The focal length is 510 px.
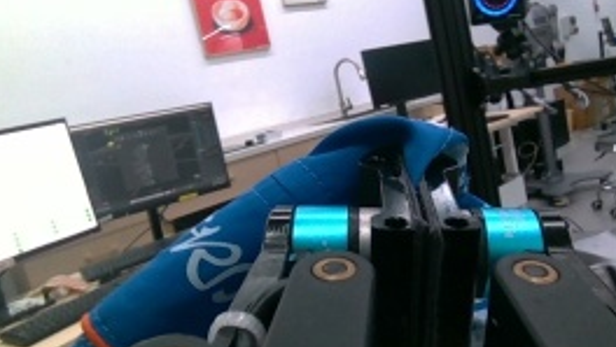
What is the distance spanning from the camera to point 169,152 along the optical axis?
178.5 cm

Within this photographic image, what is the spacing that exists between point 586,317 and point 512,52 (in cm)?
120.1

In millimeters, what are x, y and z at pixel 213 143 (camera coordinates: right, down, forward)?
(-334, -110, 1858)

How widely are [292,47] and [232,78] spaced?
526mm

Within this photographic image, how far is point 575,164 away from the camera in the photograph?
12.422ft

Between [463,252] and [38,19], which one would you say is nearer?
[463,252]

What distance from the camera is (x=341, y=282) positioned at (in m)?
0.071

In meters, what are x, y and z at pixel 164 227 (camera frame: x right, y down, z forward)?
(-0.515, 0.194, 1.891)

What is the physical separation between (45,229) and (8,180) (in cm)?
16.7

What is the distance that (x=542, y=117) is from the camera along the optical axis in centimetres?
337.7

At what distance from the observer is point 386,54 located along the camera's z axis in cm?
297.7

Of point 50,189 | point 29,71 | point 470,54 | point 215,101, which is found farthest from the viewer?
point 215,101

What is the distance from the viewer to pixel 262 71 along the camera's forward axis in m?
3.372

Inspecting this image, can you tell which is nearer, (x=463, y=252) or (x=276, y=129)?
(x=463, y=252)

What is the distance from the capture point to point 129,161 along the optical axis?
1.724m

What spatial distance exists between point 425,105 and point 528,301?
337.9 cm

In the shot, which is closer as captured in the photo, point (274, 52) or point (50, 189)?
point (50, 189)

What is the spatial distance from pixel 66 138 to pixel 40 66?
1.337 metres

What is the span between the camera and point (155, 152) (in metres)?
1.763

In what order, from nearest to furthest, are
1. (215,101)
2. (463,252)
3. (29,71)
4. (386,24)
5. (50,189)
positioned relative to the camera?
1. (463,252)
2. (50,189)
3. (29,71)
4. (215,101)
5. (386,24)

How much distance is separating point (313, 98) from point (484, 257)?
3.530m

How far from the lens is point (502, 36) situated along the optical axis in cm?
113.8

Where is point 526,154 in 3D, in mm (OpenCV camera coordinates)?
(1571, -134, 3503)
